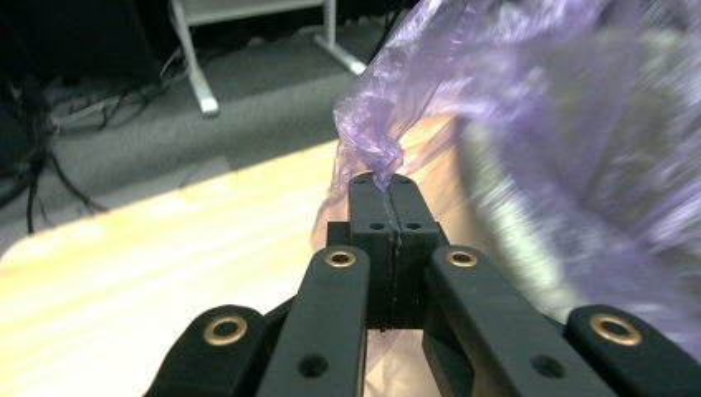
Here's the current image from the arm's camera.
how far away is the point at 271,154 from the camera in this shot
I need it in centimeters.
It's 137.7 centimeters away.
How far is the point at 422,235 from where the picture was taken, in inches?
About 3.3 inches from the camera.
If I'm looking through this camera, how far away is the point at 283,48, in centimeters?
Somewhere near 198.3 centimeters.
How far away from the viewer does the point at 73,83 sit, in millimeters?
It's roughly 1607 millimeters from the lens.
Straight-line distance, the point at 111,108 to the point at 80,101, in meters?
It comes to 0.143 meters.
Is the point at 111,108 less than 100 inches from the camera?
Yes.
